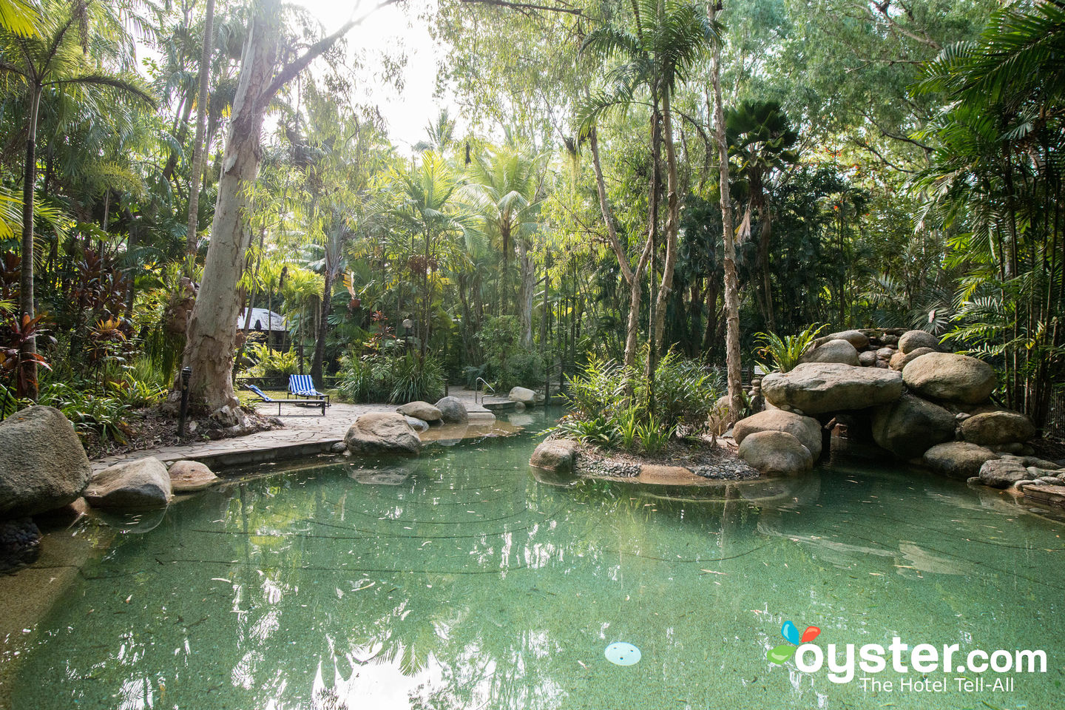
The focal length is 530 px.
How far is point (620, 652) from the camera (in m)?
2.88
